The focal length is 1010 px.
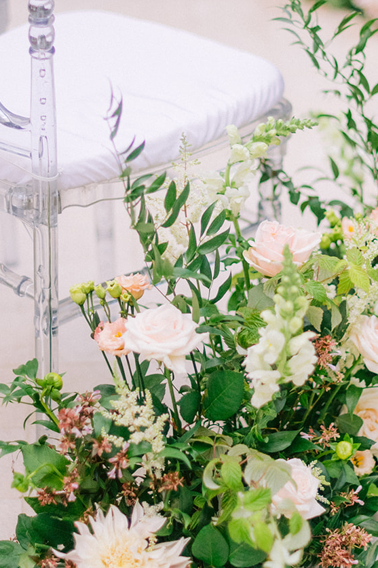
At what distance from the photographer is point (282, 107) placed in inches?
64.1

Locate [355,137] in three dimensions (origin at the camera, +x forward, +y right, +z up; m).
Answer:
(2.31, 0.38, 0.34)

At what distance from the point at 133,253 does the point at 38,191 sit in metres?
0.83

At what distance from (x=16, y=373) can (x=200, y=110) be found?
0.48 metres

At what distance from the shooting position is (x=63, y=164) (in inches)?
53.3

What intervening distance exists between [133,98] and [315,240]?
1.26 feet

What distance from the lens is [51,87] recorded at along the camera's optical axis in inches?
49.3

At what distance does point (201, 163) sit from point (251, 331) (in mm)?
1218

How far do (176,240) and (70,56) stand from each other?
0.47 metres

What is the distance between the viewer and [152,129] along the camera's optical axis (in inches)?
56.6

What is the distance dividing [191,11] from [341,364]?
2198mm

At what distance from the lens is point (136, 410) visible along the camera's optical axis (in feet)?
3.88

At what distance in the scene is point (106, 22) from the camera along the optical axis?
1.71m

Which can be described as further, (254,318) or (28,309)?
(28,309)

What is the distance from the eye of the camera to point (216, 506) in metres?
1.32

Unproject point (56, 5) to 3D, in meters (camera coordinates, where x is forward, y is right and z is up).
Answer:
(3.37, -0.45, 0.94)

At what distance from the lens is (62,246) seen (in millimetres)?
2215

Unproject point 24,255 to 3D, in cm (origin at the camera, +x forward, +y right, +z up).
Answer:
(218, -35, 6)

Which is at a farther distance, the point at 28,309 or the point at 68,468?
the point at 28,309

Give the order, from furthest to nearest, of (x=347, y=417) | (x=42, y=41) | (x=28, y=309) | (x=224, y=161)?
(x=224, y=161)
(x=28, y=309)
(x=347, y=417)
(x=42, y=41)

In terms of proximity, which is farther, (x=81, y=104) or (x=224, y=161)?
(x=224, y=161)

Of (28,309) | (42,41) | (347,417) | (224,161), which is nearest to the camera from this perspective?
(42,41)

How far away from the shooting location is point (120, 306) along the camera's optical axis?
1282 millimetres
